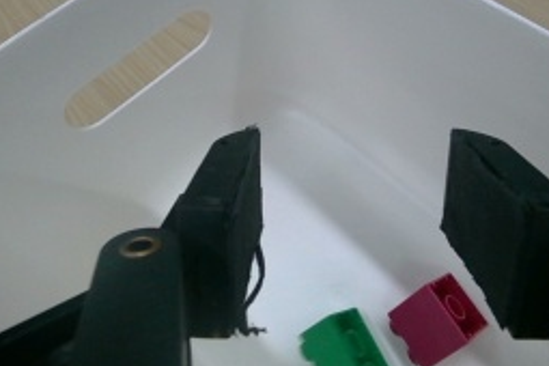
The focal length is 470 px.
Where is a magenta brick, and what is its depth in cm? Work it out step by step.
Location: (438, 317)
Opposite edges: (407, 343), (467, 298)
Size in the image = √((467 − 407)² + (343 − 298)²) = 75 px
True size ≈ 3.8 cm
Depth = focal length × true size / size in the image = 470 × 3.8 / 75 = 23.8 cm
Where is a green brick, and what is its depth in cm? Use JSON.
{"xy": [347, 352], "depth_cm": 22.2}
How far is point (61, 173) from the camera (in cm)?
21.8
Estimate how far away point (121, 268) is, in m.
0.063
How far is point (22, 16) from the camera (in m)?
0.388
